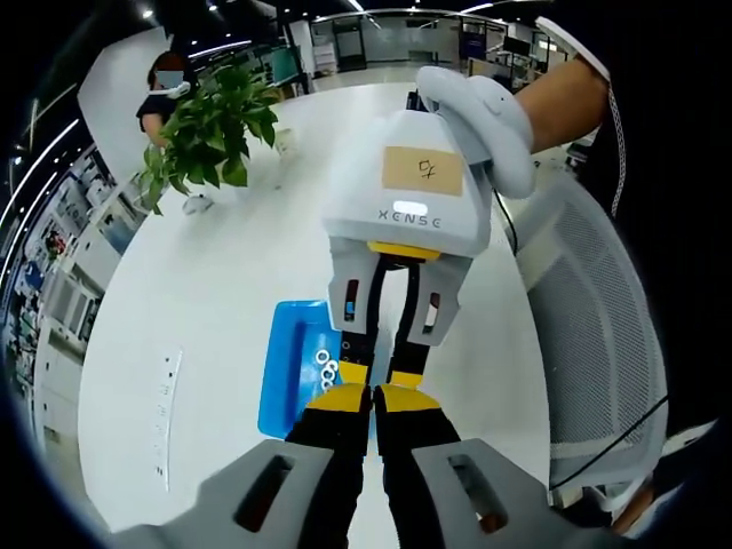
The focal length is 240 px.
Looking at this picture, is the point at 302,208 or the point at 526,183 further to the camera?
the point at 302,208

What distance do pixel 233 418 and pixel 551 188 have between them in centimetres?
58.2

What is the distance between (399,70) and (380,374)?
20.389ft

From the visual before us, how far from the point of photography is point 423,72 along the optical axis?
0.065 m

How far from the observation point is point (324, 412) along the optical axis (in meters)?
0.078

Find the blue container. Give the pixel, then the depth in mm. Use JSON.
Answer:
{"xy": [286, 378], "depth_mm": 279}

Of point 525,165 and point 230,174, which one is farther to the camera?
point 230,174

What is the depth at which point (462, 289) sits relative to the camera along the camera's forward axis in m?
0.334

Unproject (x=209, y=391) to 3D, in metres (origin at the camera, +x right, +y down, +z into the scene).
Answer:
(-0.247, 0.180, 0.277)

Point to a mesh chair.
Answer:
[595, 342]

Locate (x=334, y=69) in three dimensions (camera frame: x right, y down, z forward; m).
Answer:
(-0.898, -5.115, 4.343)

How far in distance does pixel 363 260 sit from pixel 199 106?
20.71 inches

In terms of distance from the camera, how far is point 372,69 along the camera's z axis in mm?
4474

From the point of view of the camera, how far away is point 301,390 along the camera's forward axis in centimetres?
27.4

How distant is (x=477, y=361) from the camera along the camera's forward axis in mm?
273

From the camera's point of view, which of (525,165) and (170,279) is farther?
(170,279)

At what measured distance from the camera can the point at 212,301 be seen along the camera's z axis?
37.3 cm

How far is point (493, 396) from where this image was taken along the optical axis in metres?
0.244

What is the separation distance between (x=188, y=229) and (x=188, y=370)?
41.4cm
